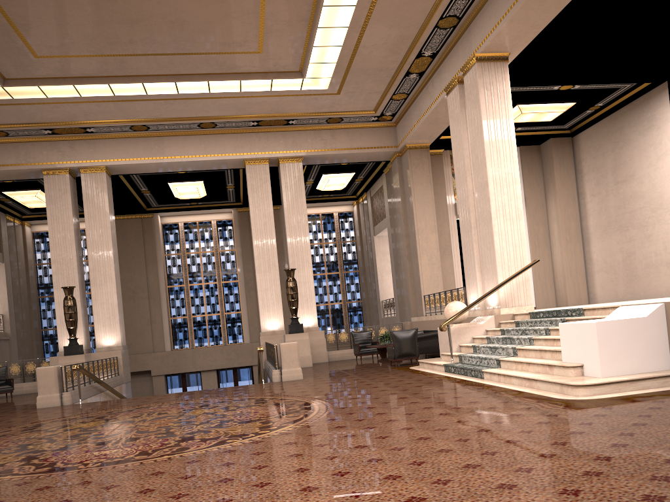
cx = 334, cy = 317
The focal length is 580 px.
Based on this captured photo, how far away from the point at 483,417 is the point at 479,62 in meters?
8.84

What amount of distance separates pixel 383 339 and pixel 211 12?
837 centimetres

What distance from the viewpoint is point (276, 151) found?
17484 mm

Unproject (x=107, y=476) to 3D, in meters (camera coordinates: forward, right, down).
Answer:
(4.77, -1.88, 1.32)

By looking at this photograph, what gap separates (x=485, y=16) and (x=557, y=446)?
10022 millimetres

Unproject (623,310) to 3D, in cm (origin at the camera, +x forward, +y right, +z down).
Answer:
(755, 378, -9)

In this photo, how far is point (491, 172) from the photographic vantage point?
38.9 feet

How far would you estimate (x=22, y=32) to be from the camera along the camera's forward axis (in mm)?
11389

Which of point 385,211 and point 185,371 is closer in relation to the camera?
point 385,211

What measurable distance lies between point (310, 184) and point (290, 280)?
6.90 metres

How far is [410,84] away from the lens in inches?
600

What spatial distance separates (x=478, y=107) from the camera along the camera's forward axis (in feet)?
39.2

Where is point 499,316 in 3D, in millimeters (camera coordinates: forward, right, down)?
(11742, 3352, -22)

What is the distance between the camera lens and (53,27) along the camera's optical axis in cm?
1131

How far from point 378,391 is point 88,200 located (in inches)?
474

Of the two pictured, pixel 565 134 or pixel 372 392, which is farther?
pixel 565 134

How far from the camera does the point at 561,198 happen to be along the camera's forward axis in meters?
18.3

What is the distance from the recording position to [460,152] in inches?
514

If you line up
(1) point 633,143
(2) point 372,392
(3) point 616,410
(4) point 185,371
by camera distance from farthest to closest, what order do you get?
(4) point 185,371, (1) point 633,143, (2) point 372,392, (3) point 616,410

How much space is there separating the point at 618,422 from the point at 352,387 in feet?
17.0

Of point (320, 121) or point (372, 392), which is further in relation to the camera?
point (320, 121)

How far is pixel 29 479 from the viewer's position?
4.96 meters

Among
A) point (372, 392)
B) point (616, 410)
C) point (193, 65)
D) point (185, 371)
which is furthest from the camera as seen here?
point (185, 371)
